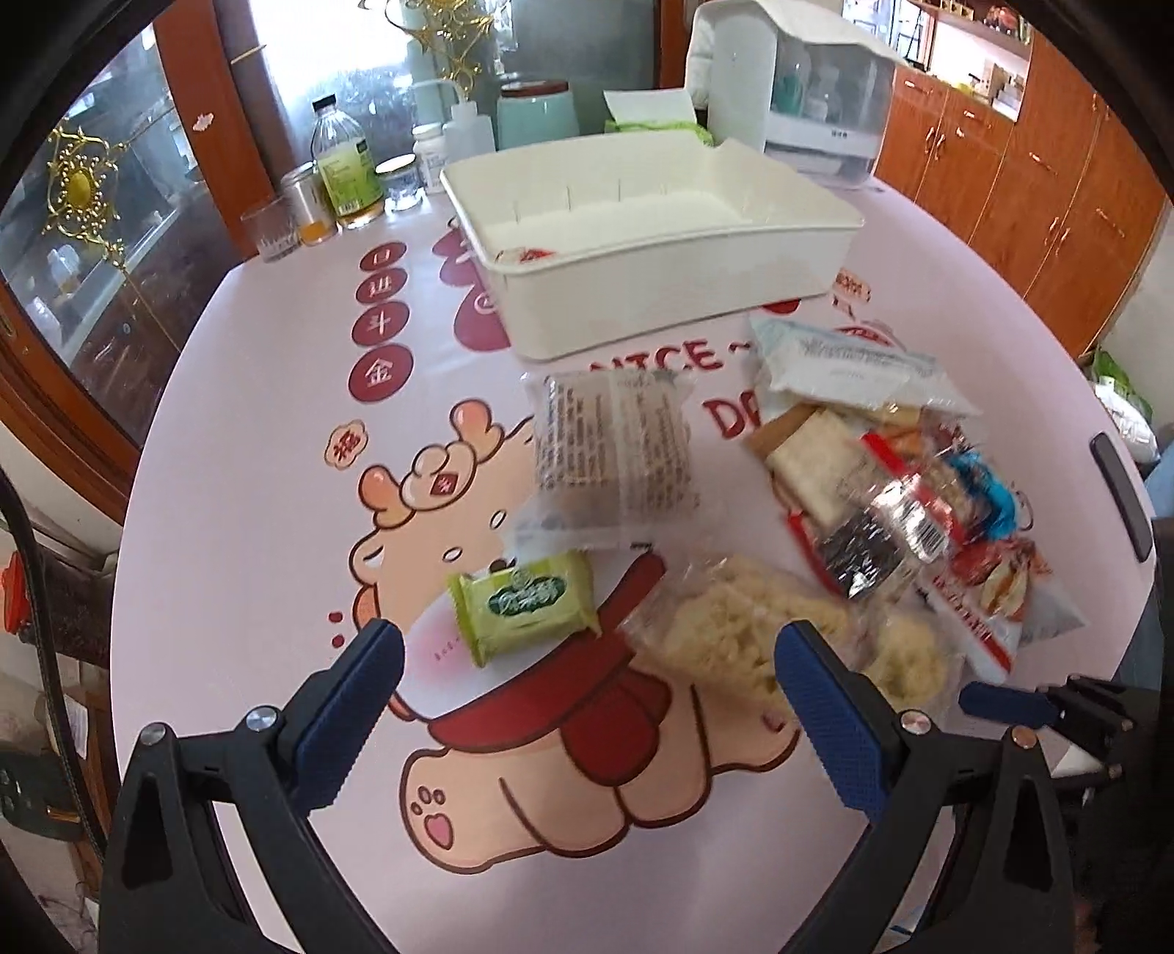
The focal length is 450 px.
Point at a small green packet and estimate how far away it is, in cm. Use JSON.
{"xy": [515, 607], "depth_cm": 20.2}
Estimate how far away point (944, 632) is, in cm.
17.3
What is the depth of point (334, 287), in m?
0.38
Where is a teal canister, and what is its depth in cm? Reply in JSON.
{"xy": [536, 111], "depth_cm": 38.9}
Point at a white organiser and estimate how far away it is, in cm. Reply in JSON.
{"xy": [715, 246], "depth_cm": 25.1}
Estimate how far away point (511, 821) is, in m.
0.17
